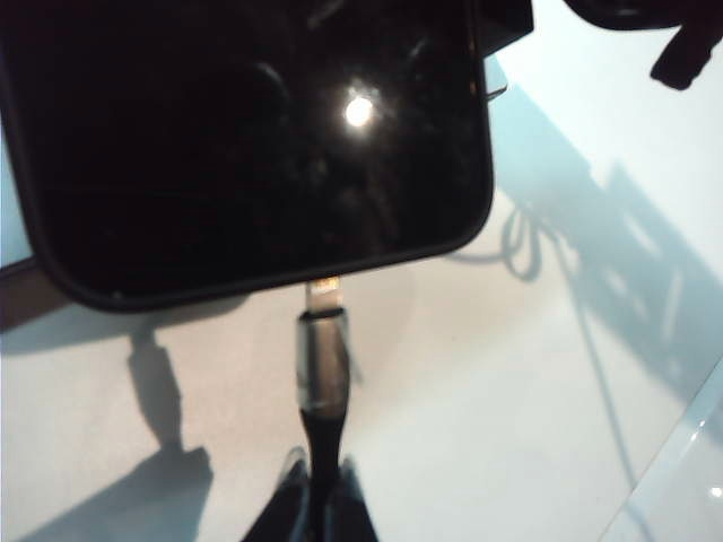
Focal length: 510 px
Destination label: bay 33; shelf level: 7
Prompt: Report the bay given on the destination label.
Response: Bay 33

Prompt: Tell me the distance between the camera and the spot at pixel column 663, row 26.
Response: 120 millimeters.

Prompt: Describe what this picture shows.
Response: A dark-screened device with rounded corners is held above a pale surface, with a cable connector at its lower edge and shadows cast around it.

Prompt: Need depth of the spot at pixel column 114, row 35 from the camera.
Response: 74 millimeters.

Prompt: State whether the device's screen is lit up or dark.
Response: The screen is dark.

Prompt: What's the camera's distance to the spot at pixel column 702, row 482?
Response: 268 millimeters.

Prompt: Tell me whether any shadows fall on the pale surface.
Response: Yes, several shadows fall on the pale surface.

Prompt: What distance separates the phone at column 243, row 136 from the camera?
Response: 80 millimeters.

